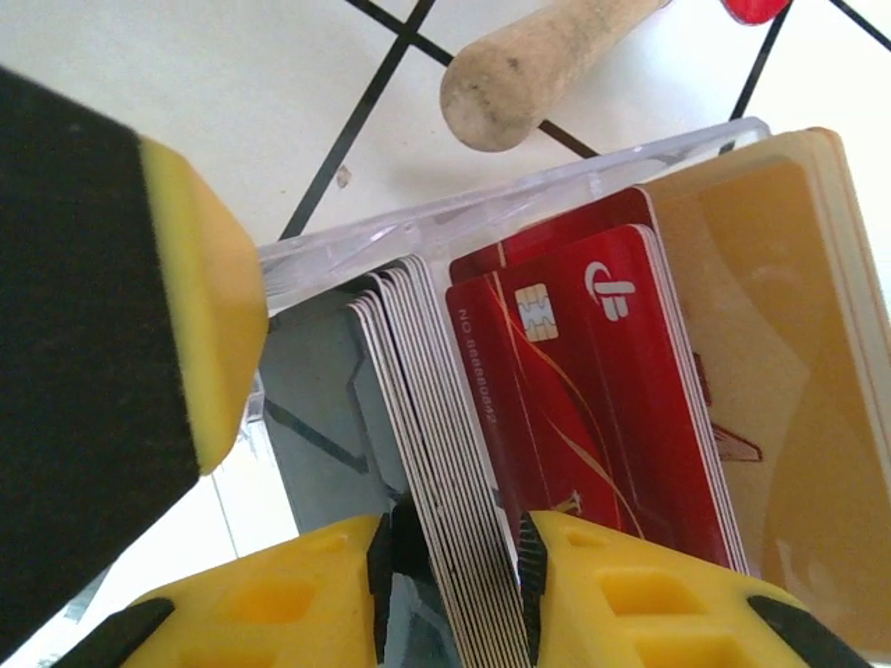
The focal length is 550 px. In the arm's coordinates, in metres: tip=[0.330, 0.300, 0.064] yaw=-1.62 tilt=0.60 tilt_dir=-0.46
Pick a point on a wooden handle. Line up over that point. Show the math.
Wooden handle: at (536, 63)
Going straight down, the gripper lands at: (457, 542)
Gap right in the image: about 0.020 m
Gap up in the image: about 0.091 m
Image right, in the arm's axes = (cos(yaw), sin(yaw)) = (cos(-1.62), sin(-1.62)) = (-0.049, -0.999)
Image up, in the arm's axes = (-sin(yaw), cos(yaw)) = (0.999, -0.049)
Move = gap right * image right + gap up * image up = 0.020 * (-0.049, -0.999) + 0.091 * (0.999, -0.049) = (0.090, -0.024) m
Target = tip + move = (0.330, 0.300) + (0.090, -0.024) = (0.420, 0.276) m
Distance to move = sqrt(0.090^2 + (-0.024)^2) = 0.093 m
Already lined up (within 0.02 m)? 0.093 >= 0.02, so no
